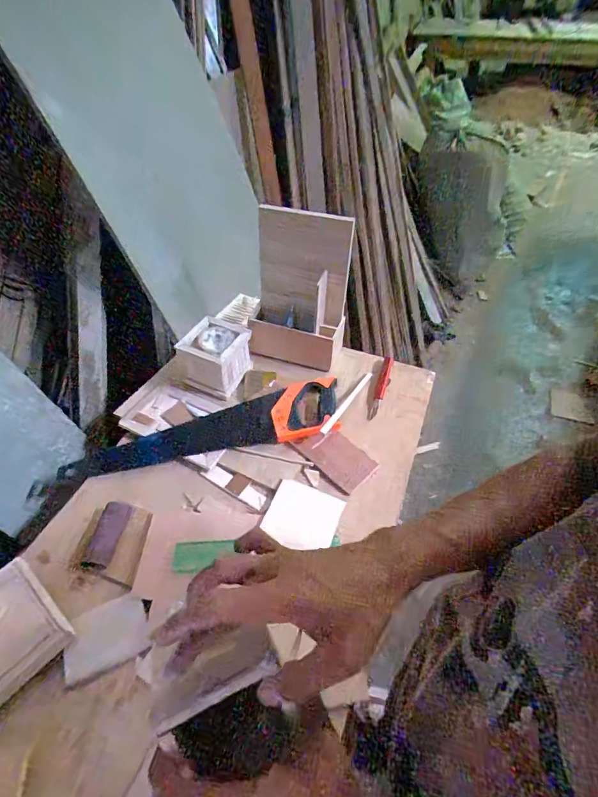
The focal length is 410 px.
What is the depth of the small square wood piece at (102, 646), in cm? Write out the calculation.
Opposite edges: (150, 600), (66, 686)
Real size across the line of sight ≈ 16.0 cm
Size in pixels = √((150 − 66)² + (686 − 600)²) = 120 px
Distance from the camera = focal length × real size / size in pixels = 410 × 16.0 / 120 = 54.7 cm
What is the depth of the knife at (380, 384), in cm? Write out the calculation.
Opposite edges: (391, 356), (369, 420)
Real size across the line of sight ≈ 14.2 cm
Size in pixels = √((391 − 369)² + (420 − 356)²) = 68 px
Distance from the camera = focal length × real size / size in pixels = 410 × 14.2 / 68 = 85.6 cm
